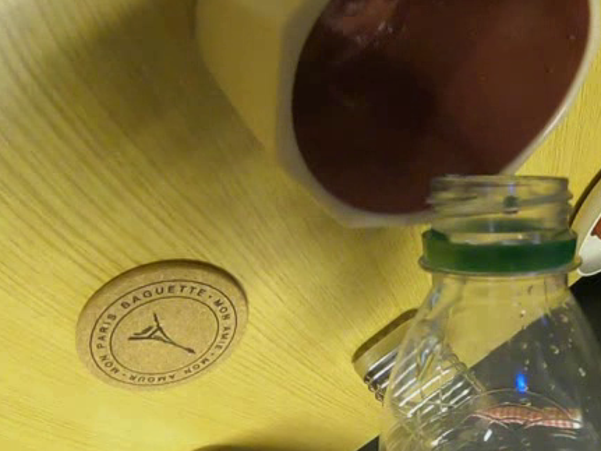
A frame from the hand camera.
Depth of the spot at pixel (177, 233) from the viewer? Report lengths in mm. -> 234 mm
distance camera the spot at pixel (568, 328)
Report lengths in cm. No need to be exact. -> 8 cm
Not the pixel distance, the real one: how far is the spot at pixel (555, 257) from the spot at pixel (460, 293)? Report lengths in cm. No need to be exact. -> 2 cm
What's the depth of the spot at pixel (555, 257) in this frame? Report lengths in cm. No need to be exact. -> 8 cm
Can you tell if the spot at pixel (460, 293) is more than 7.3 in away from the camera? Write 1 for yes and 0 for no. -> 0
